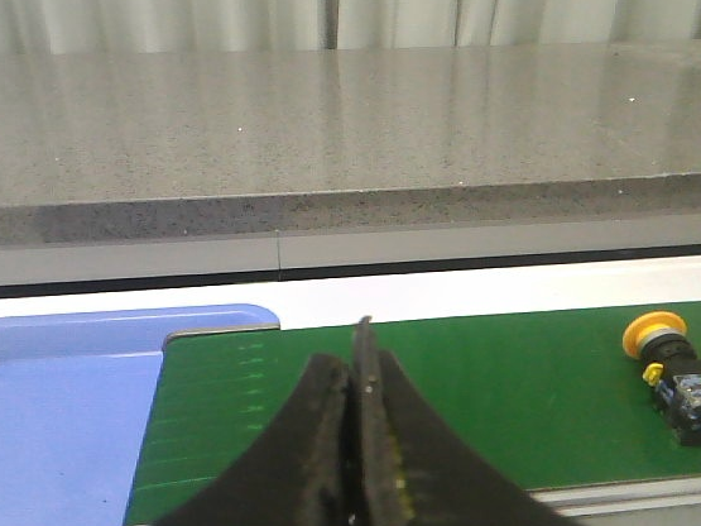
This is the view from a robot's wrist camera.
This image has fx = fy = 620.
Query: I need to know: is the point at x=72, y=412 nearer the camera than the button seen at x=683, y=378 is?
Result: Nope.
Query: please estimate depth for the green conveyor belt seen at x=450, y=392
(Unit: millimeters) Roughly is fine.
Result: 373
Query: Does the point at x=435, y=492 or the point at x=234, y=445 sit farther from the camera?
Result: point at x=234, y=445
Query: Please report the distance between the lens and the point at x=657, y=392. (Unit: millimeters) Roughly is fine.
Result: 365
Query: please estimate depth for the point at x=19, y=398
(Unit: millimeters) Roughly is fine.
Result: 466
Query: how far away is the point at x=495, y=15 from the camera in this shot
(Unit: millimeters) Roughly is fine.
Result: 1031
Query: What is the distance between the green conveyor belt seen at x=450, y=392 and the button seen at x=683, y=378, measured point to point? (Unit: millimeters) Roughly is fine.
Result: 128
